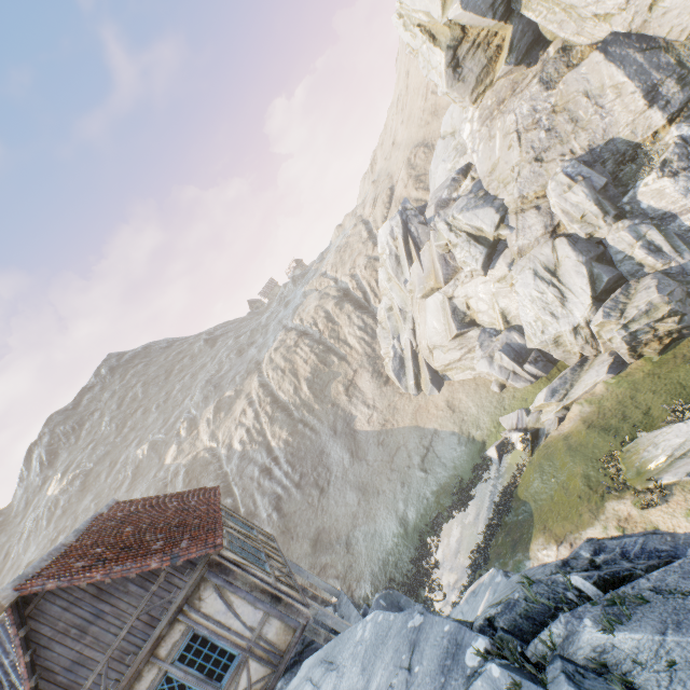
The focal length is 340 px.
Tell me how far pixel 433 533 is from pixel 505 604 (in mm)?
17610

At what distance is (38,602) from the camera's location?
688 centimetres

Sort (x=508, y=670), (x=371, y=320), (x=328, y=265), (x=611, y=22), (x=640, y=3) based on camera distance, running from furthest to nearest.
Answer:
1. (x=328, y=265)
2. (x=371, y=320)
3. (x=611, y=22)
4. (x=640, y=3)
5. (x=508, y=670)

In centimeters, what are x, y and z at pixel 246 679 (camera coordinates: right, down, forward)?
(-228, 772, 796)

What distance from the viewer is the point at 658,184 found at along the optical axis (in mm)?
15766

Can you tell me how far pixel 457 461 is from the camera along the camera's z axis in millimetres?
22641

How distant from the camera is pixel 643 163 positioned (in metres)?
16.5

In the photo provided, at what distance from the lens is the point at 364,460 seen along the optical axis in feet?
98.1

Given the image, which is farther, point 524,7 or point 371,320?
point 371,320

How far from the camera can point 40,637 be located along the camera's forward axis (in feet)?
22.3

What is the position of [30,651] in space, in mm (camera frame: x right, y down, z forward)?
(-6014, 5869, 6602)

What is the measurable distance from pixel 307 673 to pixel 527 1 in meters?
29.6

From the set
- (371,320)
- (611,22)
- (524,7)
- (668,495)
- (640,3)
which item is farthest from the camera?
(371,320)

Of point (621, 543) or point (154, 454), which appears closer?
point (621, 543)

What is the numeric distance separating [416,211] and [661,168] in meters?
16.5

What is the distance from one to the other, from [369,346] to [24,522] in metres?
86.6

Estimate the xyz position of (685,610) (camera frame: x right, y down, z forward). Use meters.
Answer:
(3.32, 2.60, 3.37)

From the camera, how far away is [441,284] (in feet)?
90.5

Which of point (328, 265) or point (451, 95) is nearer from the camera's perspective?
point (451, 95)

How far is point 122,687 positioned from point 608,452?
16.7 metres

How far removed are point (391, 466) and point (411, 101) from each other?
55597mm

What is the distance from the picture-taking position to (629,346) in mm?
15492

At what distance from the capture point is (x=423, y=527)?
2175 cm
